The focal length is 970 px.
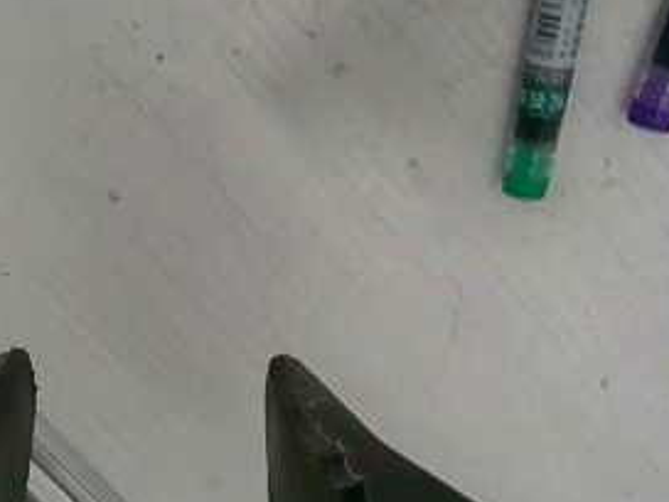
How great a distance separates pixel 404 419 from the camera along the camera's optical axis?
0.823 feet

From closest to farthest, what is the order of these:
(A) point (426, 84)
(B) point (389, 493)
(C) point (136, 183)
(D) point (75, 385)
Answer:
(B) point (389, 493) → (A) point (426, 84) → (C) point (136, 183) → (D) point (75, 385)

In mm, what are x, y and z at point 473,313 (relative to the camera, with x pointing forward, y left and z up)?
(235, -32, -15)

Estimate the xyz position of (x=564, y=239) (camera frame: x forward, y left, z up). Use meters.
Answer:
(0.224, -0.050, 0.002)

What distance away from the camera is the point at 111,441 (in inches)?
10.73

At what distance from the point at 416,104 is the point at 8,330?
13.1 centimetres

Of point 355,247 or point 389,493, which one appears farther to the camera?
point 355,247

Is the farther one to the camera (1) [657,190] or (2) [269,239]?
(2) [269,239]

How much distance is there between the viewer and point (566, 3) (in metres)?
0.20

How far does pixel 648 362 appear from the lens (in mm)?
232

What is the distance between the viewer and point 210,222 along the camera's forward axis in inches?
9.36

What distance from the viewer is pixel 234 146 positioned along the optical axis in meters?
0.23

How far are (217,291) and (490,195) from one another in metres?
0.07

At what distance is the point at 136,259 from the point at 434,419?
86 millimetres

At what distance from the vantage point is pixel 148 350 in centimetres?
25.7

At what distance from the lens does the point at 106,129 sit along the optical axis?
23.2 cm

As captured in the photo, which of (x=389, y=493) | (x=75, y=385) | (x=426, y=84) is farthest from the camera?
(x=75, y=385)

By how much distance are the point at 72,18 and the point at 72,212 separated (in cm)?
5.0

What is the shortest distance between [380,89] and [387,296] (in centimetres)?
5.1

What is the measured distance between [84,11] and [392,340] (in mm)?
109

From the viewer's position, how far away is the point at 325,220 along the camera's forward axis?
23.2cm

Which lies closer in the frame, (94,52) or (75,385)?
(94,52)

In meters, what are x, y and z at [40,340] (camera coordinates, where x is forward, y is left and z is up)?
(0.263, 0.083, -0.025)
